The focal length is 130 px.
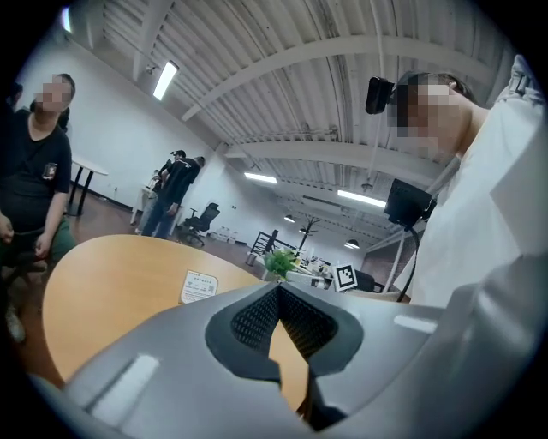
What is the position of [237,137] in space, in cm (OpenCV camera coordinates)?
(-115.0, -245.0, 342.8)

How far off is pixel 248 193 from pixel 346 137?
4228 mm

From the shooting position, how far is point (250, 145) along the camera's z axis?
3349mm

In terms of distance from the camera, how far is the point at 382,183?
2453mm

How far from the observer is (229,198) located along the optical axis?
4791mm

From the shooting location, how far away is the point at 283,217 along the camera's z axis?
5069mm

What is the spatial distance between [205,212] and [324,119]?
356.2 centimetres

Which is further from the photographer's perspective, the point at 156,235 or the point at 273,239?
the point at 273,239

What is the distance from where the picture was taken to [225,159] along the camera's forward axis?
4082mm

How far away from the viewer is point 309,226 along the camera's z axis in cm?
282.4

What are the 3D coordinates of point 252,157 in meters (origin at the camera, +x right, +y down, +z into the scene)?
(-0.696, -1.814, 3.552)

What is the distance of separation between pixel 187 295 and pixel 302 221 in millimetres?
4657

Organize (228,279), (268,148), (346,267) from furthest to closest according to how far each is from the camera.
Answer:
(268,148), (228,279), (346,267)

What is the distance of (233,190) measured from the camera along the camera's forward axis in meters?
4.805

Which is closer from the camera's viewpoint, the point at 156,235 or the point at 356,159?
the point at 156,235

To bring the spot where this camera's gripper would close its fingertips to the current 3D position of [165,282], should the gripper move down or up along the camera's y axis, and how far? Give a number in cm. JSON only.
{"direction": "down", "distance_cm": 19.7}

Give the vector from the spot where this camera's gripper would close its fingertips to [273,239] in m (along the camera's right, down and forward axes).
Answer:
(-0.093, 0.730, 4.704)

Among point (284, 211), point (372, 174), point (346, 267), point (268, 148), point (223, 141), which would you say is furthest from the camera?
point (284, 211)

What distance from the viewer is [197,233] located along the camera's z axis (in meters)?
3.380

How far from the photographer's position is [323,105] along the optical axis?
5.178 feet

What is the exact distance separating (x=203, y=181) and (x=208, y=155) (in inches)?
35.13

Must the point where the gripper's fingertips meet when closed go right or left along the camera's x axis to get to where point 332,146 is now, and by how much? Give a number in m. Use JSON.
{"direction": "right", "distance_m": 1.083}

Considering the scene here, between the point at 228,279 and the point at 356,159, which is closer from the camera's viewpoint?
the point at 228,279

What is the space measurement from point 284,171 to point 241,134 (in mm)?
1812

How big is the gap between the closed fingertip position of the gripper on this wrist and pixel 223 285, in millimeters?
667

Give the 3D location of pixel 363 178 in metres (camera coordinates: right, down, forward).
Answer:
(2.116, -0.971, 2.696)

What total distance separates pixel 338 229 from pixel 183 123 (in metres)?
6.097
